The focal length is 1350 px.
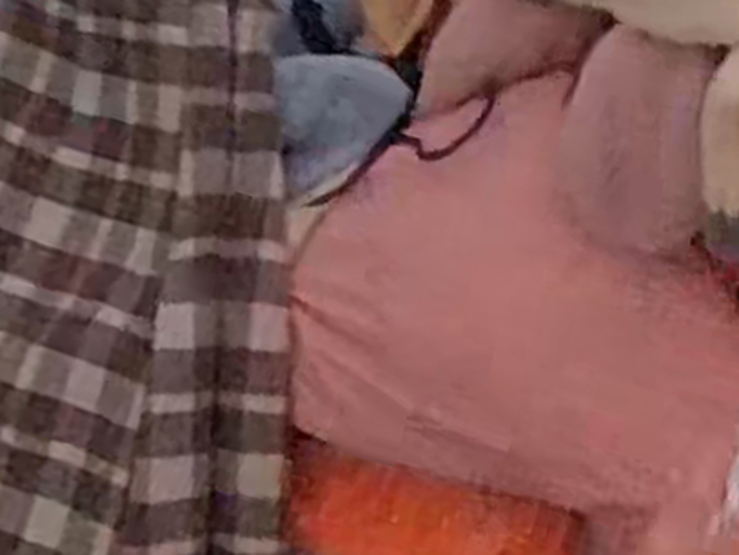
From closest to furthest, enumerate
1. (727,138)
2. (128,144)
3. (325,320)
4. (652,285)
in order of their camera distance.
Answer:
(727,138) → (652,285) → (325,320) → (128,144)

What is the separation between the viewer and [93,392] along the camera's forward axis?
30.32 inches

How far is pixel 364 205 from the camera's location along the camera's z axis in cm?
72.9

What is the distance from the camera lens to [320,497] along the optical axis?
75.7cm

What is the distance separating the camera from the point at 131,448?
747 mm

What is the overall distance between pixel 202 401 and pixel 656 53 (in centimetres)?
31.1

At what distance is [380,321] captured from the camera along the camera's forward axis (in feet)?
2.272

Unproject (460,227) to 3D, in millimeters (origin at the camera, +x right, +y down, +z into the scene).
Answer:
(47, -26, 689)

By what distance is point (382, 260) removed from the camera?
0.710m

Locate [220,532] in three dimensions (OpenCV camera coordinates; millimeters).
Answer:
(-81, 139, 756)

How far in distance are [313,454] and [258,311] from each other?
0.280 ft

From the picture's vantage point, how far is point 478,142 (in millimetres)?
701

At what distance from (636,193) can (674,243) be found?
29mm

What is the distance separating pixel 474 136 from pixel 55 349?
0.882 feet

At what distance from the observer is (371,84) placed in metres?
0.740

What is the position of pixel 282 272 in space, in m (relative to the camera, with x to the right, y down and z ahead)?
(-0.047, -0.003, 0.736)

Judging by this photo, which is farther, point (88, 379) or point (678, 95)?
point (88, 379)

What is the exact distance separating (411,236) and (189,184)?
0.137 meters

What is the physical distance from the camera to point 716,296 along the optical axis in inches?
23.88

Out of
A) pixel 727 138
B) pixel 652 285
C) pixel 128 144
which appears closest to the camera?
pixel 727 138

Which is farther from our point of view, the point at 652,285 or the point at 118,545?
the point at 118,545

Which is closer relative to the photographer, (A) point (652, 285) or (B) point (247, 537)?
(A) point (652, 285)

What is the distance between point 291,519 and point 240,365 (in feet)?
0.306
